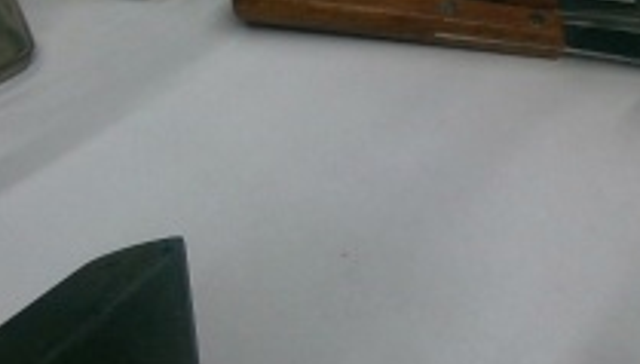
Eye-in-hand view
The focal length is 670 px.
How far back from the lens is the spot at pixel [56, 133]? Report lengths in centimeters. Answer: 17.9 centimeters or so.
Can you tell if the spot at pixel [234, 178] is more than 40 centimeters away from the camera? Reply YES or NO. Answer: NO.
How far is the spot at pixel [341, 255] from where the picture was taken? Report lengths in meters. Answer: 0.155 meters, roughly.
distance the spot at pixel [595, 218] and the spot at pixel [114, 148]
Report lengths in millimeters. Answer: Roughly 122 millimeters.
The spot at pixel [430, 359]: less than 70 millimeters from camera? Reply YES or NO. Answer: NO.
